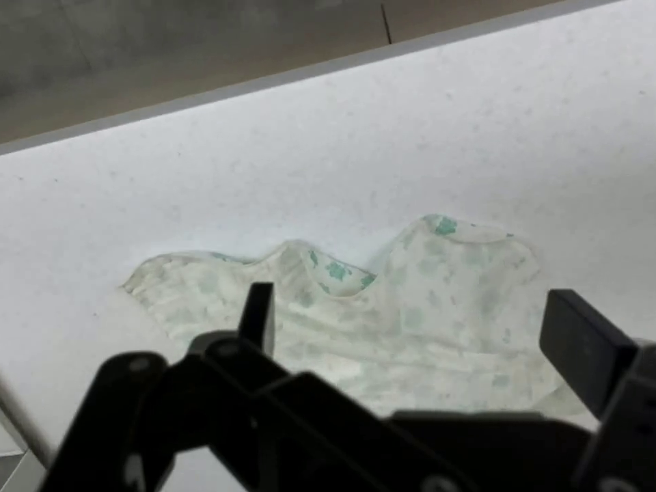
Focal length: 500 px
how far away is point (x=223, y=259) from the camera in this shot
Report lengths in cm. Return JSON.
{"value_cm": 34.3}
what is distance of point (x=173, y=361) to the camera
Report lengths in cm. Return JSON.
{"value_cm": 38.9}
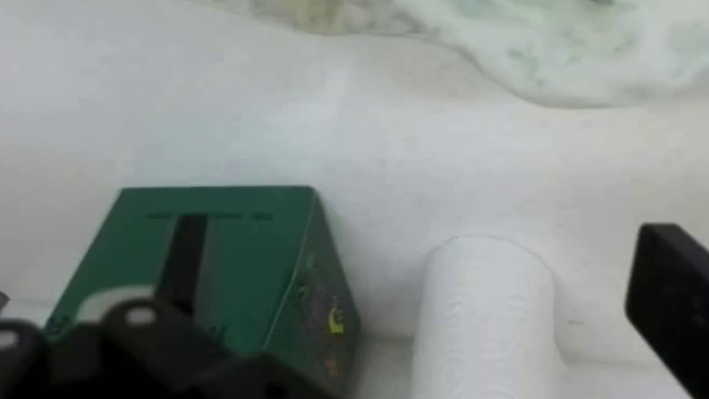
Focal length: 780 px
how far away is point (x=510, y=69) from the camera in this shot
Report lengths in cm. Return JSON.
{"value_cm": 28.2}
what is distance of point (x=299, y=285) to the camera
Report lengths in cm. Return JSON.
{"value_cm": 36.3}
